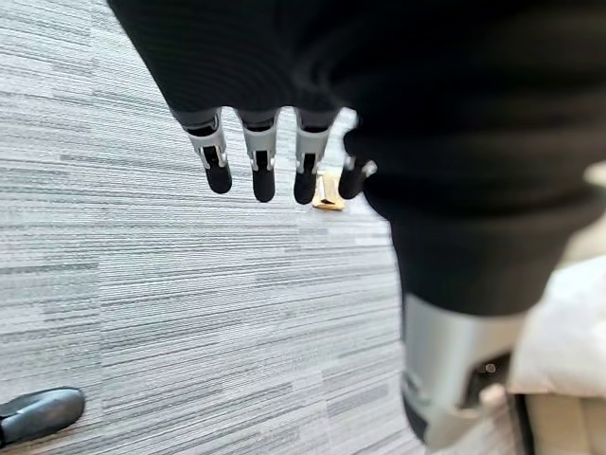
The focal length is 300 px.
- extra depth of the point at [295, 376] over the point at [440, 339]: 59 cm
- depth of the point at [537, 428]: 113 cm
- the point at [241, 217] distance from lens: 65 cm
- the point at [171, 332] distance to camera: 55 cm
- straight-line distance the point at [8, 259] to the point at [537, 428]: 164 cm
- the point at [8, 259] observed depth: 45 cm
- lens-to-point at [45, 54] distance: 50 cm
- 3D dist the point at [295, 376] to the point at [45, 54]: 77 cm
